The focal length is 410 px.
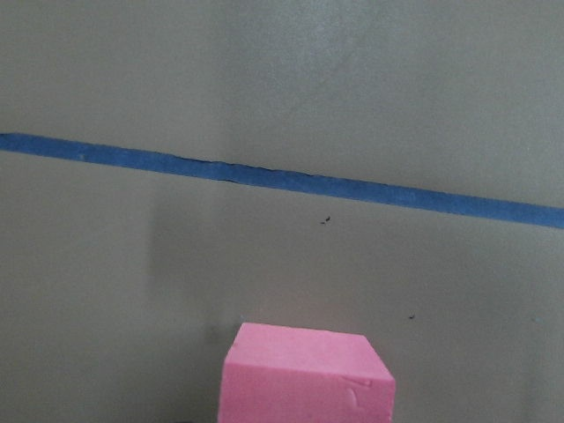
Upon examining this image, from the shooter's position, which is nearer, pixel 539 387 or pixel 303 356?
pixel 303 356

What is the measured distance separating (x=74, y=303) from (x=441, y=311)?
7.11 inches

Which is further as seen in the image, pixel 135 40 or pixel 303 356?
pixel 135 40

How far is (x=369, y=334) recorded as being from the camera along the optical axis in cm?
19.9

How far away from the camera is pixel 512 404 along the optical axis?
197 millimetres

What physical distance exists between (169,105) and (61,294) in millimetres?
108

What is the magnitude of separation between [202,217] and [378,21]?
132 mm

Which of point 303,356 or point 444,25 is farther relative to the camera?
point 444,25

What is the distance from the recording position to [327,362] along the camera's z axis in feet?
0.504

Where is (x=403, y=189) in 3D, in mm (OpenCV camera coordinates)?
(59, -10, 202)

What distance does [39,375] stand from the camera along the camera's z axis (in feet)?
0.657

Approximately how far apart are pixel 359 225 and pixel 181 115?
4.10 inches

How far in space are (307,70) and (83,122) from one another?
0.116 metres

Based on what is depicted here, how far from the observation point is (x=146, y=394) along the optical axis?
199 mm

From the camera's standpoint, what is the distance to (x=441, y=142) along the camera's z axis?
7.96 inches

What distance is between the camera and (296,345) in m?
0.169

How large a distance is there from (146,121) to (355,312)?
14.1 cm

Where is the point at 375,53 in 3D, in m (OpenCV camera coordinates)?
(0.046, -0.079, 0.204)

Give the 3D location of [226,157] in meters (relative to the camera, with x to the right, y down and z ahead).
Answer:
(-0.028, -0.026, 0.203)

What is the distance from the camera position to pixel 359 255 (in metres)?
0.201

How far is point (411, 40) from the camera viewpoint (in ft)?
0.671
